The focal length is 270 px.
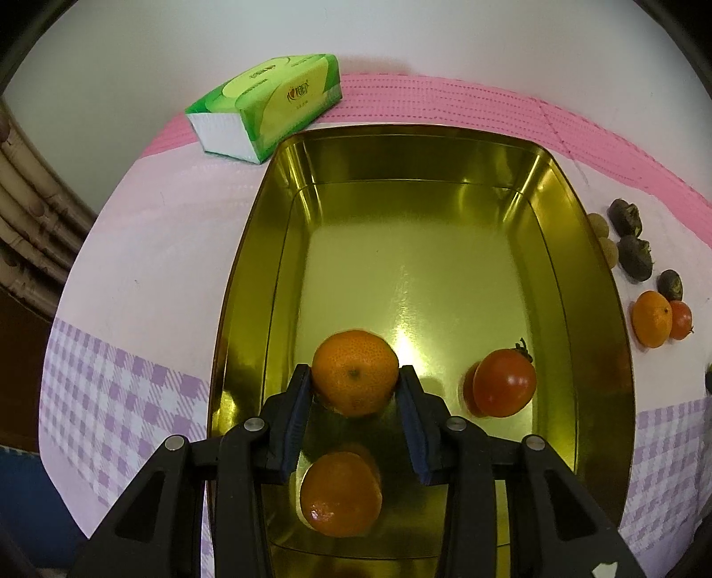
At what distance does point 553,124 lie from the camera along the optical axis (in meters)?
0.212

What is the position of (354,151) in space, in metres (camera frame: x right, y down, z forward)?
(0.000, -0.095, 0.155)

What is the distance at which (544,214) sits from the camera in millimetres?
144

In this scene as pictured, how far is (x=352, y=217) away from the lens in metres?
0.169

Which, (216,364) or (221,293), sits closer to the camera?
(216,364)

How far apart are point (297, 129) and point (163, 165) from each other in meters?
0.180

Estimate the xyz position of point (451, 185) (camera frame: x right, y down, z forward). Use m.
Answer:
(0.068, -0.083, 0.173)

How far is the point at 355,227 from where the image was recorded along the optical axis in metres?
0.166

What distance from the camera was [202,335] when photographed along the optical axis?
0.484 feet

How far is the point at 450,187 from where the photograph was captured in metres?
0.173

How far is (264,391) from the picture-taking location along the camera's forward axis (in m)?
0.127

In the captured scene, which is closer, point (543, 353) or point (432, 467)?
point (432, 467)

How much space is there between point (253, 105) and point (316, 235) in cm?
12.2

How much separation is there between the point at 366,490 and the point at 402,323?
0.274ft

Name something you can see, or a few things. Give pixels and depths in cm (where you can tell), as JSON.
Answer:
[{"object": "gold tin tray", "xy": [592, 285]}, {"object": "orange mandarin", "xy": [355, 371], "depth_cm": 10.2}, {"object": "red tomato", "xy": [505, 383], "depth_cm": 9.9}, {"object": "green tissue pack", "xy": [272, 105], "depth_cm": 17.4}]

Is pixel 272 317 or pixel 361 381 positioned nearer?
pixel 361 381

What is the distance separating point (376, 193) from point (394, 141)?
0.039 meters

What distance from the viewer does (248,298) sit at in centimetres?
11.6
